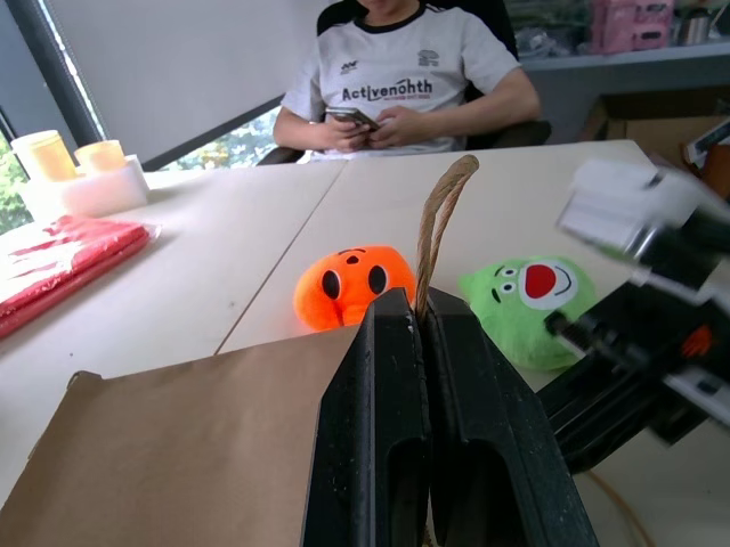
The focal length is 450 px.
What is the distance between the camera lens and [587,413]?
163mm

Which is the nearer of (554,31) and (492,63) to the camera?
(492,63)

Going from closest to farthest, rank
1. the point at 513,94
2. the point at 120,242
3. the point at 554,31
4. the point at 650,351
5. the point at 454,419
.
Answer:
the point at 454,419 → the point at 650,351 → the point at 120,242 → the point at 513,94 → the point at 554,31

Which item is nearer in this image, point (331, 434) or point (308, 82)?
point (331, 434)

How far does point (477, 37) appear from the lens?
40.14 inches

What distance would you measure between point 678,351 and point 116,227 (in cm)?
56.4

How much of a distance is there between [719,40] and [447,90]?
0.768 m

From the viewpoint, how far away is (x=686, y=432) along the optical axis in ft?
0.532

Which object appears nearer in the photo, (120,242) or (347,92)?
(120,242)

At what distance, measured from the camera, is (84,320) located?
416 mm

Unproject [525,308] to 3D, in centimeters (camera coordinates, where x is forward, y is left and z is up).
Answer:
(27.0, -9.8, -1.9)

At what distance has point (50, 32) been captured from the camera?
2.728 feet

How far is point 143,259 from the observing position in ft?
1.662

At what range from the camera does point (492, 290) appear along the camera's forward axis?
0.289 m

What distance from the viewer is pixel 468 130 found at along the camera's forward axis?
0.977 meters

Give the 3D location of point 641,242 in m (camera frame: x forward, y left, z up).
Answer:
(0.145, -0.091, 0.011)

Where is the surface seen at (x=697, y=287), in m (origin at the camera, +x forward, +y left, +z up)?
(0.155, -0.117, -0.004)

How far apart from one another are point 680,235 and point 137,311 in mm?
416

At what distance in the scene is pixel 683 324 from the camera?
154 mm

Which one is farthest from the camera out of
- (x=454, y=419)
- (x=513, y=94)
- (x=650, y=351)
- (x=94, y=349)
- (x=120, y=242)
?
(x=513, y=94)

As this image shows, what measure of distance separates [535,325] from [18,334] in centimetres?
44.8

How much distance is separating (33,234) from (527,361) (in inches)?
23.43

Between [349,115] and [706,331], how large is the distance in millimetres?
850
